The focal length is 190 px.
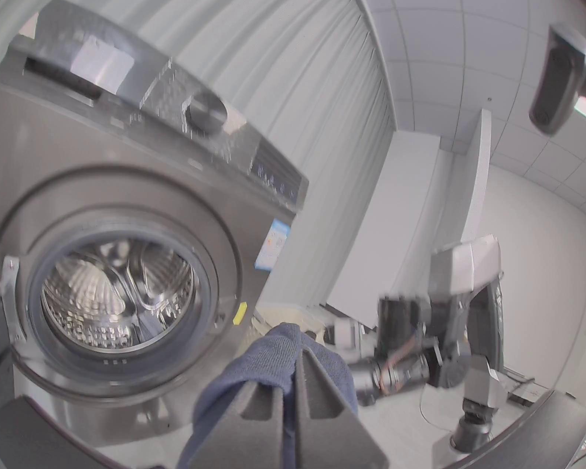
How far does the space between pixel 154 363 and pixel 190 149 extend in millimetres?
407

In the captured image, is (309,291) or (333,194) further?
(309,291)

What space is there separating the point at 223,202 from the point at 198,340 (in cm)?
29.8

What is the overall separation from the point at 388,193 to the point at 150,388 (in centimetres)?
294.1

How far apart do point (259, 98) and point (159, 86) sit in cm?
85.2

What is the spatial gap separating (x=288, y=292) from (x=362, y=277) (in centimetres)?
119.3

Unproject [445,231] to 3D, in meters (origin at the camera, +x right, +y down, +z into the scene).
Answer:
(2.203, -0.071, 2.364)

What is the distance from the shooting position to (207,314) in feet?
1.145

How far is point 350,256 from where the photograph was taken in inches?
100.41

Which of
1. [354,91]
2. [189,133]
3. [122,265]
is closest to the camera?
[189,133]

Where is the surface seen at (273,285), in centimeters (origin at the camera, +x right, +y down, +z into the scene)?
(-15.4, 41.5, 152.9)

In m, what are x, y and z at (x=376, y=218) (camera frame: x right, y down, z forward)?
(1.140, -0.229, 2.527)

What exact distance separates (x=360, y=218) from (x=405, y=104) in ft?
5.726

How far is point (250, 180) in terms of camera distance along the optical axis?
0.322 meters

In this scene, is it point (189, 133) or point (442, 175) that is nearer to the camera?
point (189, 133)

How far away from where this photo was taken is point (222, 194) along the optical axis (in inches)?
11.59

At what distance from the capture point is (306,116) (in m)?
1.132

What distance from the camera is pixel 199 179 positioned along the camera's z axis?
256mm

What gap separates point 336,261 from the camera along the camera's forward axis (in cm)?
238.3

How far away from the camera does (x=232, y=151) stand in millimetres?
276

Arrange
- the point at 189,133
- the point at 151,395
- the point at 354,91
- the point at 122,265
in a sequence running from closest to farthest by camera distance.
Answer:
the point at 189,133 → the point at 151,395 → the point at 122,265 → the point at 354,91

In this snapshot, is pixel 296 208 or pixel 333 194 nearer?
pixel 296 208

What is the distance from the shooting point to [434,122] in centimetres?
216.9
